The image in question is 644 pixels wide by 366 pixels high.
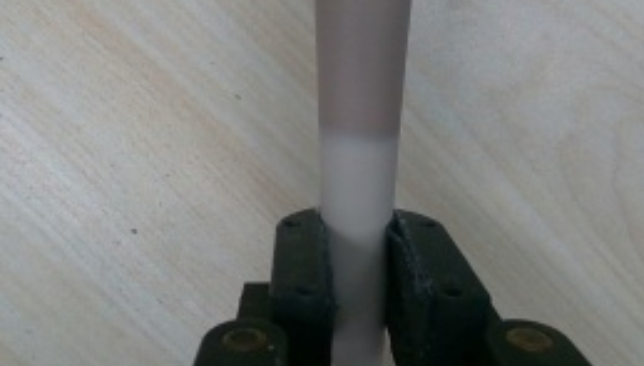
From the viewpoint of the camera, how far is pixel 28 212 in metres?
0.136

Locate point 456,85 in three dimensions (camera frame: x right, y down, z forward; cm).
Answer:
(3.3, -2.4, 13.8)

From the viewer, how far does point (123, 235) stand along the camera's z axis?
13.6cm

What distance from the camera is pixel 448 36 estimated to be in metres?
0.138

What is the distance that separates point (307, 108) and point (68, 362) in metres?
0.090

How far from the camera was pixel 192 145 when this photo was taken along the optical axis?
0.137 meters

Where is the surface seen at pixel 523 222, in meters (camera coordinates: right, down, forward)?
(0.051, 0.010, 0.137)

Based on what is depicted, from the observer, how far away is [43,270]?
136 millimetres

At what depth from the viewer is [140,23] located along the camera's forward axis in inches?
5.45

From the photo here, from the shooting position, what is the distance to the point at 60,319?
135 mm

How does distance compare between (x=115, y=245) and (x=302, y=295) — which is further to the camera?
(x=115, y=245)

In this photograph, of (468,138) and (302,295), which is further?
(468,138)

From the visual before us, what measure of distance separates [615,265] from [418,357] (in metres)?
0.085

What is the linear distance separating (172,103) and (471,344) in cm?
9.5

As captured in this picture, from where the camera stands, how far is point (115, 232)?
0.136 meters

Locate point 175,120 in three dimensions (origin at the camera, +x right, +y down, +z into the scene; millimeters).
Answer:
(-37, -16, 137)

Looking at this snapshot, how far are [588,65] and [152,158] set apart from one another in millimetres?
111

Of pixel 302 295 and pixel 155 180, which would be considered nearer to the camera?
pixel 302 295

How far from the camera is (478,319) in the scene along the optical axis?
0.075m

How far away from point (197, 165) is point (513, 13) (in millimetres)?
88

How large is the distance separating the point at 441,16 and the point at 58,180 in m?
0.105
